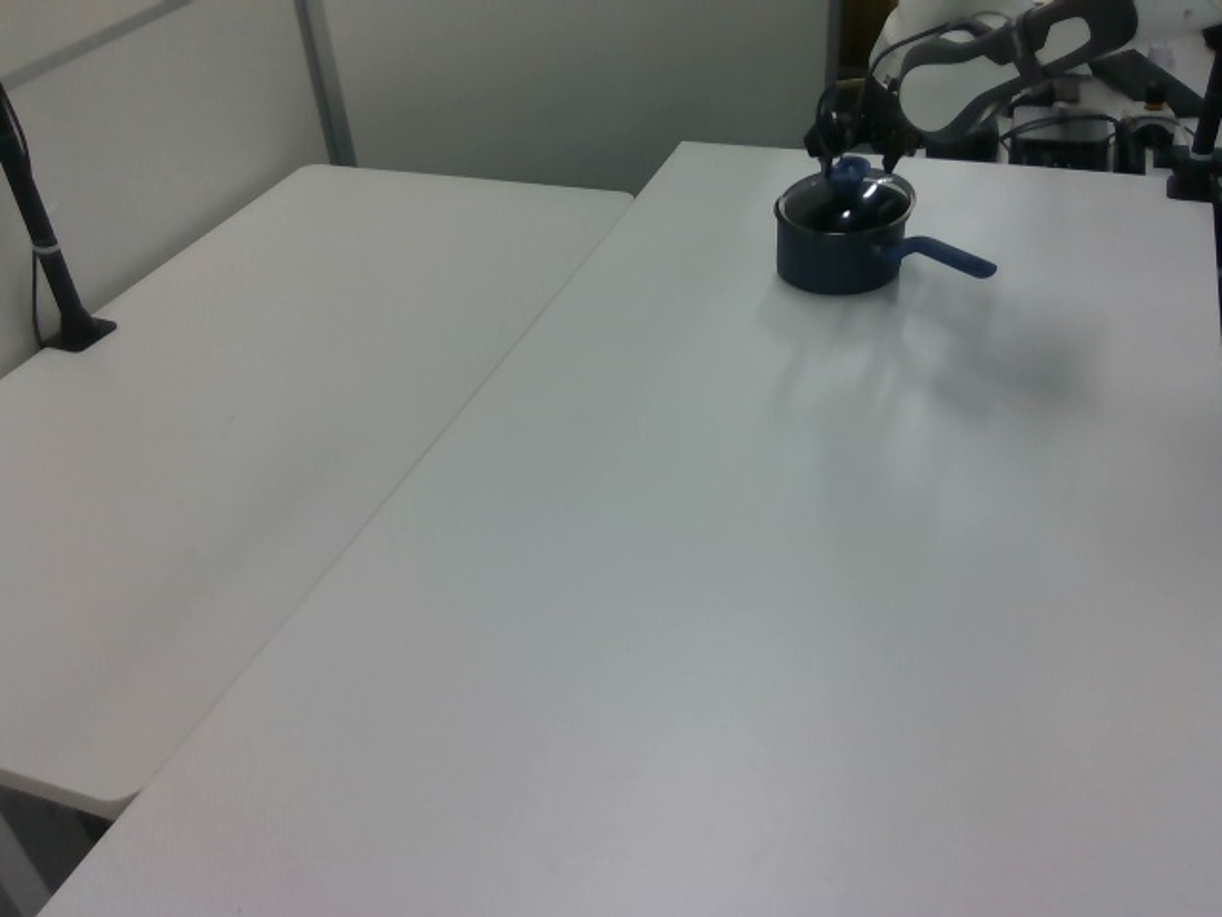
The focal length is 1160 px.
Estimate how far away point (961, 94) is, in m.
1.124
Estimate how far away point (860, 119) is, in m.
1.364
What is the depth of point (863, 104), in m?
1.345
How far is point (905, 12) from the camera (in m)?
1.219
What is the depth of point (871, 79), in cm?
132.5
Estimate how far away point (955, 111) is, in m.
1.138
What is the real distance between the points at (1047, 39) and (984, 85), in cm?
7.6
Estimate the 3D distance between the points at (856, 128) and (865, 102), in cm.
4.1
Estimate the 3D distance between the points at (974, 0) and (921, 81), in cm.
11.3
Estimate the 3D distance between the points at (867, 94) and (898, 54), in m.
0.081
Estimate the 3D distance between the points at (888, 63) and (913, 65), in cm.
12.9
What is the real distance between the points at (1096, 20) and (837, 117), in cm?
39.2
